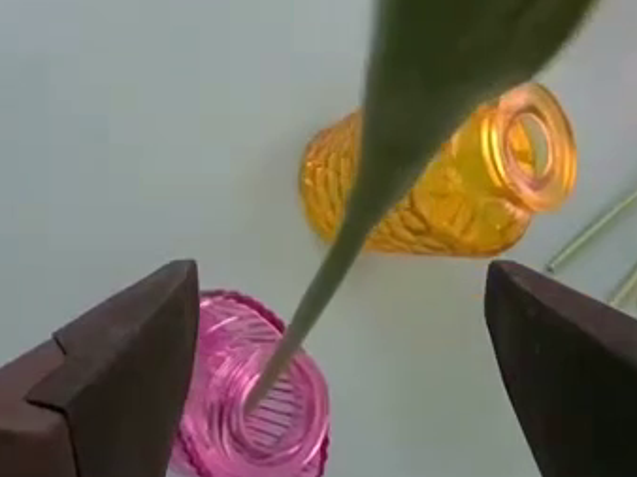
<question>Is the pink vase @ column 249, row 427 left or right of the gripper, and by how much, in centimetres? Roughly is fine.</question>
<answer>Left: 2 centimetres</answer>
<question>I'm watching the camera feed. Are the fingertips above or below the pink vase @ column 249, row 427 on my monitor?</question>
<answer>Above</answer>
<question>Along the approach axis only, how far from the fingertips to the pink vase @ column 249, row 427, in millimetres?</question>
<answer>Around 40 millimetres</answer>
